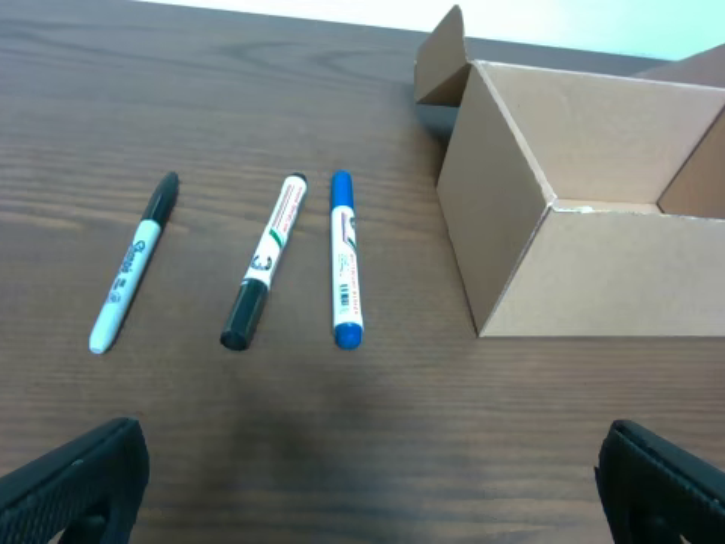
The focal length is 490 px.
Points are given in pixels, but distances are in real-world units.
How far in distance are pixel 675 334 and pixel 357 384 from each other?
0.202 metres

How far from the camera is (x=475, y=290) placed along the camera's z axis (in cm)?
29.0

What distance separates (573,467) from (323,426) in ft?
0.403

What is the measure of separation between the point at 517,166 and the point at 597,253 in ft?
0.183

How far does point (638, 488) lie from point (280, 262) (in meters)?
0.244

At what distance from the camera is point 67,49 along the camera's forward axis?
0.436 meters

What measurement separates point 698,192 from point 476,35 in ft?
1.120

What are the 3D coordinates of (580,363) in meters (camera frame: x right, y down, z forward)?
(0.125, 0.053, 0.279)

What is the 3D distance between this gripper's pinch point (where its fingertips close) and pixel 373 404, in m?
0.154

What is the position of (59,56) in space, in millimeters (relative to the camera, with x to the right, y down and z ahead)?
(-263, -187, 425)

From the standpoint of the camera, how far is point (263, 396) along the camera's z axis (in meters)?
0.241

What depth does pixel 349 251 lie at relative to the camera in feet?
0.961

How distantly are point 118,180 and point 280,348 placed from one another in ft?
0.567

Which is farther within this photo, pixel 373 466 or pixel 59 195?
pixel 59 195

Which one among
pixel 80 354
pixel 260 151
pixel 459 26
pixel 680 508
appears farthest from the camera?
pixel 260 151

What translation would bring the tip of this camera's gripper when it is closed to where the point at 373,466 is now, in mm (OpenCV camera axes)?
(5, 55, 129)

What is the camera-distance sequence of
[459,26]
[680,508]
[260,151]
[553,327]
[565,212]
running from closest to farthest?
[680,508]
[565,212]
[553,327]
[459,26]
[260,151]

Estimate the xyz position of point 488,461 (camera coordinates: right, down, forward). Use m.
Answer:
(0.060, 0.091, 0.232)

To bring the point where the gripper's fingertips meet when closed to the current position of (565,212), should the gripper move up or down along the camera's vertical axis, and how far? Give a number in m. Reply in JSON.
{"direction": "up", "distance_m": 0.059}

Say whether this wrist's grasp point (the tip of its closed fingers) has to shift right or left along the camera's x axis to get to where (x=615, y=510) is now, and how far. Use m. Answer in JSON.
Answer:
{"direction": "right", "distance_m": 0.046}

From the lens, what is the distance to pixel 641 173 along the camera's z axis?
1.226ft

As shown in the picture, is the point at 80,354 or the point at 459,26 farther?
the point at 459,26

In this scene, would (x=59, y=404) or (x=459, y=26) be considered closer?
(x=59, y=404)

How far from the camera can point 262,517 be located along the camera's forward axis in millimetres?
204

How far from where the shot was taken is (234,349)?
0.255 meters

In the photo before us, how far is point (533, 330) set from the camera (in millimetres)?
273

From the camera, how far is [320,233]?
1.056ft
